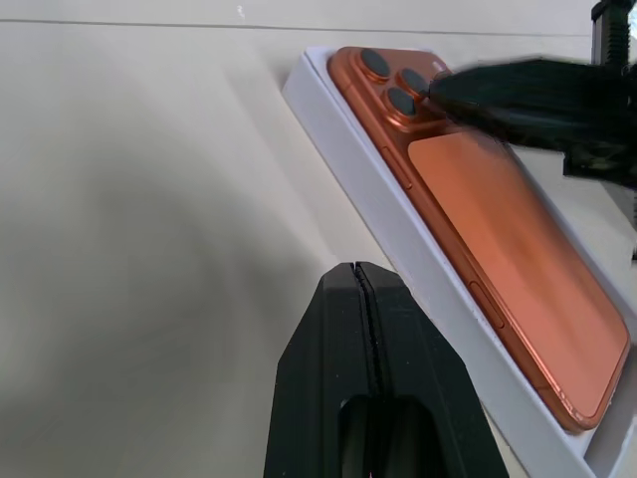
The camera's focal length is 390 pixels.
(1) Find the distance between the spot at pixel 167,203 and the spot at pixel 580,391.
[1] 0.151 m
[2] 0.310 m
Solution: [1] 0.151 m
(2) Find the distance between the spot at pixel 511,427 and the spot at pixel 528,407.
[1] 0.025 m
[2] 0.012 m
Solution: [2] 0.012 m
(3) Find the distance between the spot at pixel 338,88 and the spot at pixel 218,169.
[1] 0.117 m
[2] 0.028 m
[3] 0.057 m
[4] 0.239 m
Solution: [3] 0.057 m
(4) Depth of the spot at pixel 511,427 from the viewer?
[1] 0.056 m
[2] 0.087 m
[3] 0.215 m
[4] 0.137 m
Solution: [4] 0.137 m
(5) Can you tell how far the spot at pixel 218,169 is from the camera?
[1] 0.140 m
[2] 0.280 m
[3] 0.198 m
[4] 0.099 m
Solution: [1] 0.140 m
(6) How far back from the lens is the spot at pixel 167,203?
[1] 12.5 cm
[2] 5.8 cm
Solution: [1] 12.5 cm
